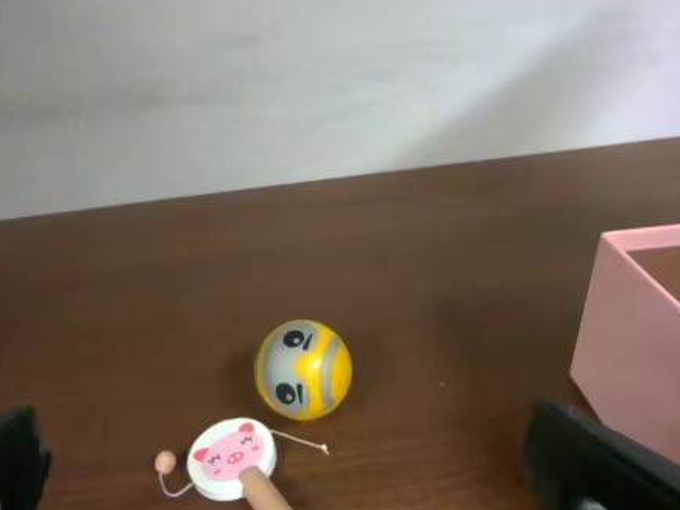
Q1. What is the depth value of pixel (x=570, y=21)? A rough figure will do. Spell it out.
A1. twenty-three inches

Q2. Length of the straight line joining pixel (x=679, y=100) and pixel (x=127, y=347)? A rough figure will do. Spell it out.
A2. twenty-seven inches

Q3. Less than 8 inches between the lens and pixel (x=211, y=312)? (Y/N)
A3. N

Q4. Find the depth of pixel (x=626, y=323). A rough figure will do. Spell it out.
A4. eleven inches

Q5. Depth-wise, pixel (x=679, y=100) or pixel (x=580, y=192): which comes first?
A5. pixel (x=580, y=192)

